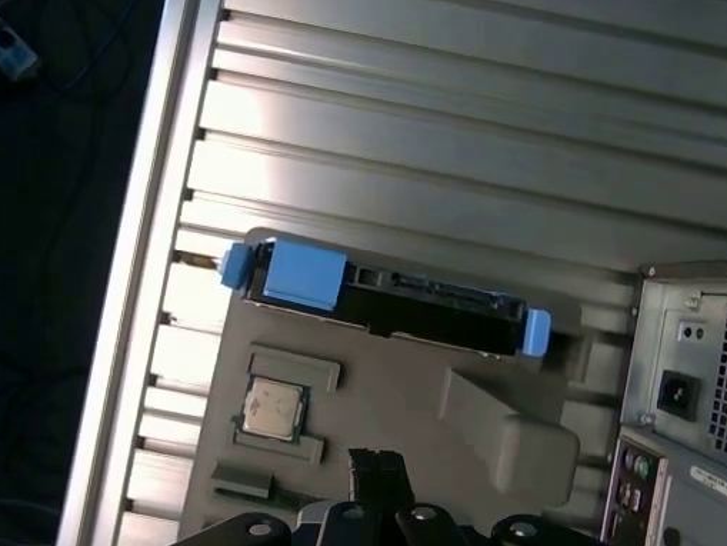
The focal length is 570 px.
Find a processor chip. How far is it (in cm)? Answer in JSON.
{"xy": [272, 413], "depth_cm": 34.0}
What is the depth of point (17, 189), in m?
1.161
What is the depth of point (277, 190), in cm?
36.2
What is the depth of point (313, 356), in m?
0.350
